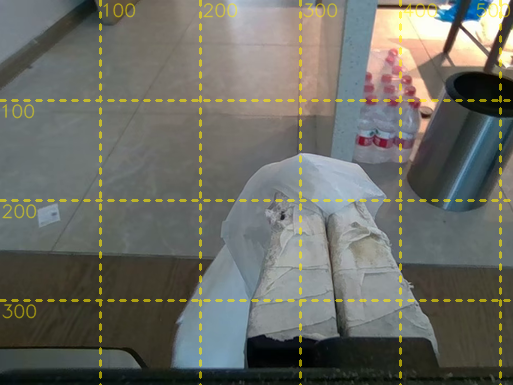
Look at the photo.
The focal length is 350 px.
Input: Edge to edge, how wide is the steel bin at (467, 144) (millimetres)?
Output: about 214 mm
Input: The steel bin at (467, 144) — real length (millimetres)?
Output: about 378 mm
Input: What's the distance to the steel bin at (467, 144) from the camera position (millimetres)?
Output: about 848 mm
